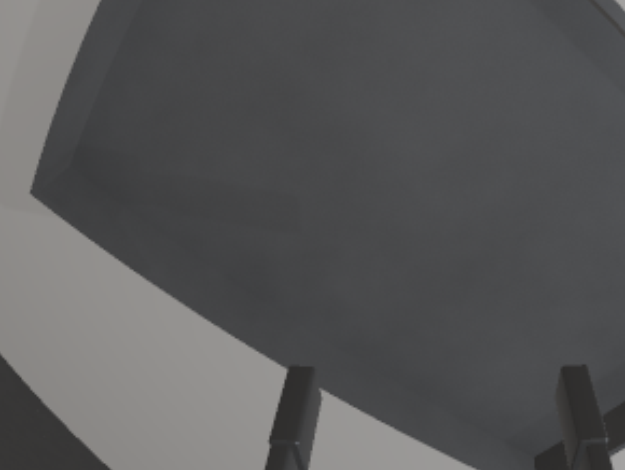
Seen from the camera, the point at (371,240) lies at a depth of 19.2 centimeters.
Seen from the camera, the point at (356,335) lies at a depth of 21.9 centimeters.
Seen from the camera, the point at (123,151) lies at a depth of 19.6 centimeters.
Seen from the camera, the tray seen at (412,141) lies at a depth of 16.9 centimeters.
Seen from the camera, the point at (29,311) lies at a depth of 27.0 centimeters.
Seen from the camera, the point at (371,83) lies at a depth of 16.1 centimeters.
